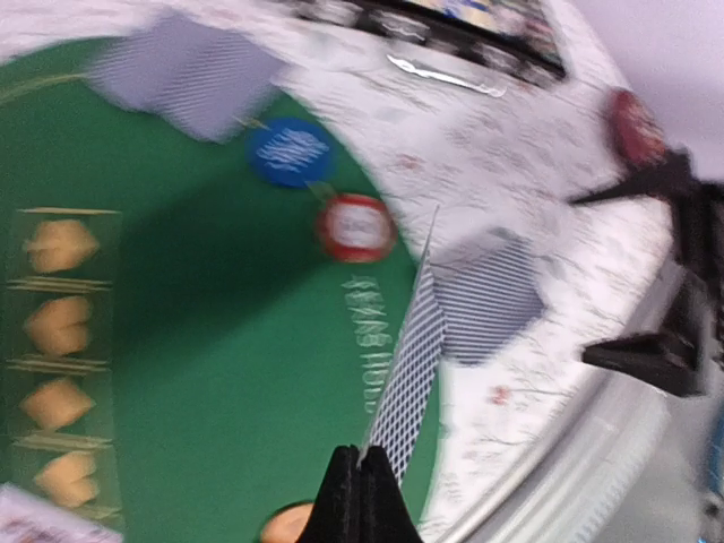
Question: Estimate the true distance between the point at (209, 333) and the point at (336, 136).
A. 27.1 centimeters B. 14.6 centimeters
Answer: B.

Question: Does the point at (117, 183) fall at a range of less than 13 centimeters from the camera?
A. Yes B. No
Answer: B.

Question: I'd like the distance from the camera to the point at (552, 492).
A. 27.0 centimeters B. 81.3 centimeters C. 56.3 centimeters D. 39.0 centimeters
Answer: A.

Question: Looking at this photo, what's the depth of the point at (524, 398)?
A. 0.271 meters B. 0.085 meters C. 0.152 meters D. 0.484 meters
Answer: A.

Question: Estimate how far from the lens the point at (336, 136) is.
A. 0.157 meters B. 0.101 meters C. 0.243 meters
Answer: C.

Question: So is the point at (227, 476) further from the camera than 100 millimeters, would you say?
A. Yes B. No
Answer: A.

